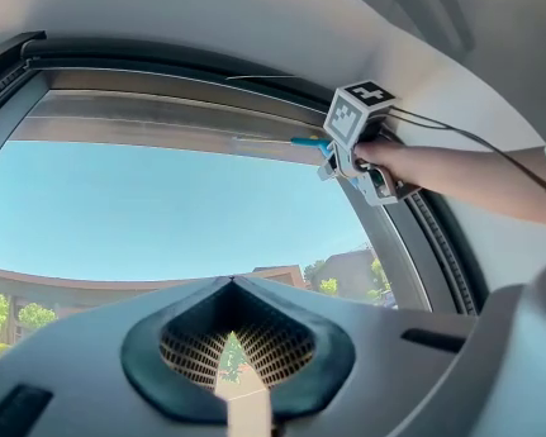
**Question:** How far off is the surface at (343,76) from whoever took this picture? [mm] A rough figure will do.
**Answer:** Maybe 464mm.

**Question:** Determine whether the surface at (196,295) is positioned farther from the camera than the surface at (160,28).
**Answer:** no

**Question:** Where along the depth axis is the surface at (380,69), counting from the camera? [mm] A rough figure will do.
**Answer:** 444mm or so.

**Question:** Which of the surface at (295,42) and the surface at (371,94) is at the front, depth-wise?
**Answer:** The surface at (371,94), I think.

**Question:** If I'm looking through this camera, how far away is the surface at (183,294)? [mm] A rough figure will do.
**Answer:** Estimated at 79mm.

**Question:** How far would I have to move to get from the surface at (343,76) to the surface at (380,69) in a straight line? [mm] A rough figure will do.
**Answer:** Close to 119mm.

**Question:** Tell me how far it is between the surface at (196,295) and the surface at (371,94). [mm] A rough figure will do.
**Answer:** About 286mm.

